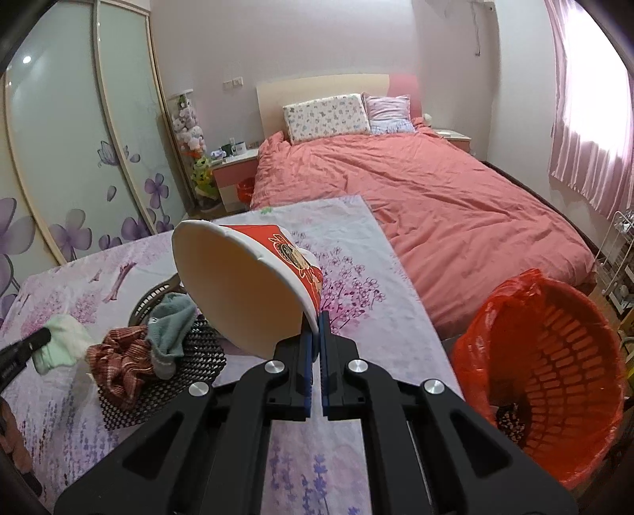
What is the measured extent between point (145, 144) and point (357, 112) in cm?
166.1

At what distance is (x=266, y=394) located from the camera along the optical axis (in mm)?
66

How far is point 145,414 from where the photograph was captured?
14.0 cm

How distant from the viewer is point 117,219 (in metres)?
1.076

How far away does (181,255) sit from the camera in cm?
12.7

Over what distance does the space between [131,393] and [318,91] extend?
6.991ft

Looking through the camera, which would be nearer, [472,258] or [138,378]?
[138,378]

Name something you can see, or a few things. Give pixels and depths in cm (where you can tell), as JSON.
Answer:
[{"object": "red bag", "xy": [555, 369]}, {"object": "pink bed", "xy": [436, 198], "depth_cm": 89.6}]

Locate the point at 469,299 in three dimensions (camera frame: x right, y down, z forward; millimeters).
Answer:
(360, 98, 495)

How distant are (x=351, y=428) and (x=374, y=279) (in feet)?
0.510

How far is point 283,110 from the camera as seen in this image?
5.501 ft

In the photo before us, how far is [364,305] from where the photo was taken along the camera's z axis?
0.232 meters

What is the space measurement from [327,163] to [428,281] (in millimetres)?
967

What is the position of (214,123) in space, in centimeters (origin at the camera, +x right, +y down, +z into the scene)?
(-88.9, -116.7, 175.7)

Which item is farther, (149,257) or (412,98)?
(412,98)

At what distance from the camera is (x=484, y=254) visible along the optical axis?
0.590 m

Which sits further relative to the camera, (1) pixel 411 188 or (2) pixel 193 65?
(2) pixel 193 65

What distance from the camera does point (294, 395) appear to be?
0.222 feet
